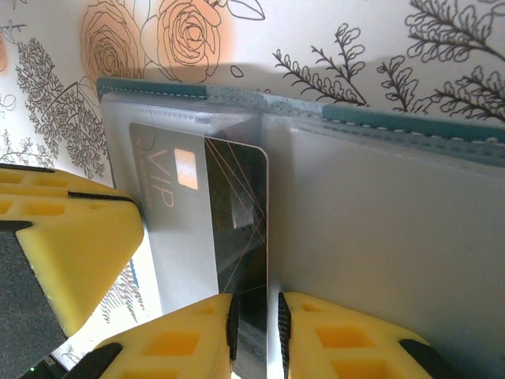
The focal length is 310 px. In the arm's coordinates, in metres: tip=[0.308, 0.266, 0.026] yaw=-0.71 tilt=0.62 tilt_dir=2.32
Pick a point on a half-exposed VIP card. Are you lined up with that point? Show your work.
Half-exposed VIP card: at (237, 205)
Going straight down, the gripper lands at: (258, 306)
Gap right in the image: about -0.005 m
Gap up in the image: about 0.034 m
Image right, in the arm's axes = (cos(yaw), sin(yaw)) = (cos(-0.71), sin(-0.71)) = (0.758, -0.652)
Image up, in the arm's axes = (-sin(yaw), cos(yaw)) = (0.652, 0.758)
Move = gap right * image right + gap up * image up = -0.005 * (0.758, -0.652) + 0.034 * (0.652, 0.758) = (0.018, 0.029) m
New position = tip + move = (0.308, 0.266) + (0.018, 0.029) = (0.326, 0.295) m
Distance to move = sqrt(0.018^2 + 0.029^2) = 0.034 m
Lined up (within 0.02 m)? 0.034 >= 0.02, so no
